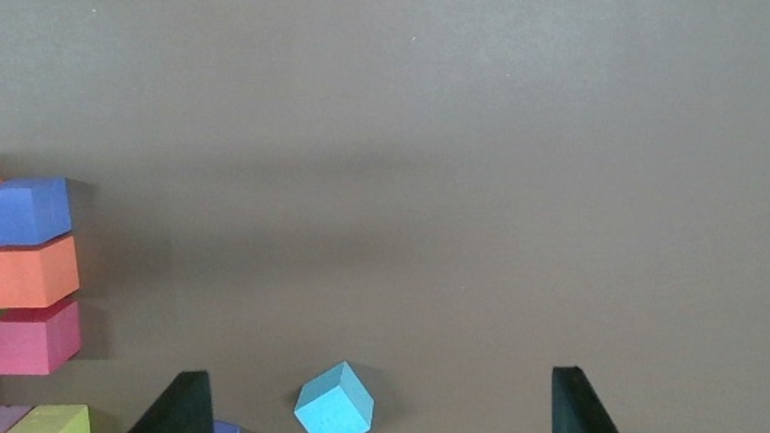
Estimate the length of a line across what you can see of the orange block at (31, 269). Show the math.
Real size ≈ 6.3 cm
Opposite edges: (28, 247), (37, 306)
Size in pixels = √((37 - 28)² + (306 - 247)²) = 60 px
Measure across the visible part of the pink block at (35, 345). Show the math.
Real size ≈ 6.7 cm
Opposite edges: (32, 310), (38, 373)
Size in pixels = √((38 - 32)² + (373 - 310)²) = 63 px
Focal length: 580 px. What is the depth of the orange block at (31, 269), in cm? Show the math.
Distance from the camera = focal length × real size / size in pixels = 580 × 6.3 / 60 = 60.9 cm
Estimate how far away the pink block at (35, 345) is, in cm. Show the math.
Distance from the camera = focal length × real size / size in pixels = 580 × 6.7 / 63 = 61.7 cm
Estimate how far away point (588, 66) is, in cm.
61.4
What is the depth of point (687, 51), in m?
0.61
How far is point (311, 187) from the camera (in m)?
0.64
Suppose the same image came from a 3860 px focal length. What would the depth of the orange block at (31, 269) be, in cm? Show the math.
Distance from the camera = focal length × real size / size in pixels = 3860 × 6.3 / 60 = 405.3 cm
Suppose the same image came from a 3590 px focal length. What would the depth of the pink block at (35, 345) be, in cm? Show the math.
Distance from the camera = focal length × real size / size in pixels = 3590 × 6.7 / 63 = 381.8 cm
